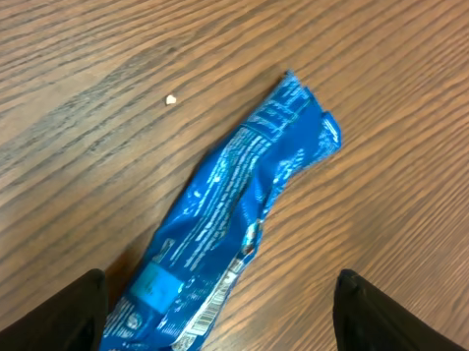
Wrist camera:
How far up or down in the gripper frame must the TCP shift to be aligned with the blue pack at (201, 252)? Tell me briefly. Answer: It's 1.5 inches down.
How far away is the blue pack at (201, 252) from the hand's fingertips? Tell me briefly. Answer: I'd put it at 2.9 inches.
